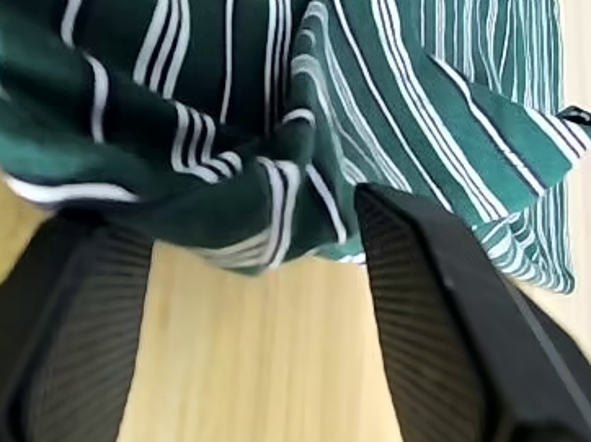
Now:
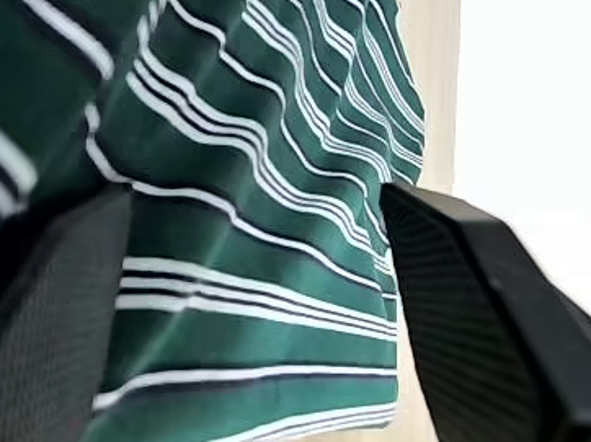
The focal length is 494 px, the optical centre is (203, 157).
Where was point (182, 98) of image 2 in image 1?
moved
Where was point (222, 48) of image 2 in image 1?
moved
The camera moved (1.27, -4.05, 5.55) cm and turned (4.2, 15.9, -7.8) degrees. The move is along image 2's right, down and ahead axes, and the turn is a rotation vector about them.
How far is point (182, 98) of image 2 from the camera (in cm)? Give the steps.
Match in image 1: it moved, so can't triangulate
Depth ≈ 12.8 cm
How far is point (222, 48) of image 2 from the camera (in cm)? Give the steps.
Match in image 1: it moved, so can't triangulate
Depth ≈ 14.5 cm
